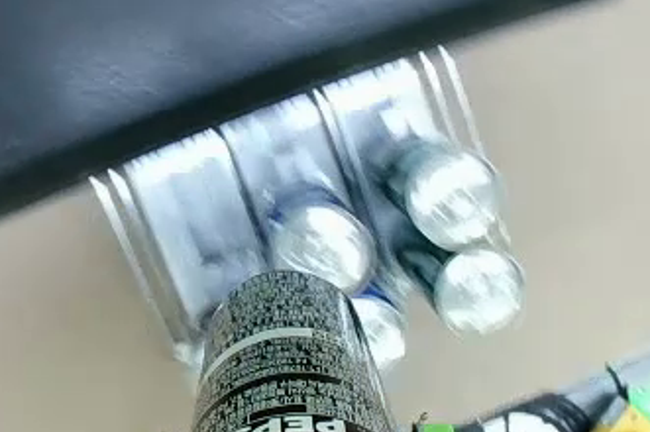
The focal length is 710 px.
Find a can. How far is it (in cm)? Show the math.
Position in the image: (446, 187)
Opposite edges: (414, 223), (480, 158)
Size in the image = sqrt((480 - 414)^2 + (223 - 158)^2) = 93 px
Physical size ≈ 5.0 cm
Distance = focal length * physical size / size in the image = 710 * 5.0 / 93 = 38.2 cm
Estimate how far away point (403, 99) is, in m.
0.479
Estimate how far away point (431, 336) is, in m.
0.535
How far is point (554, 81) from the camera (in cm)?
47.9
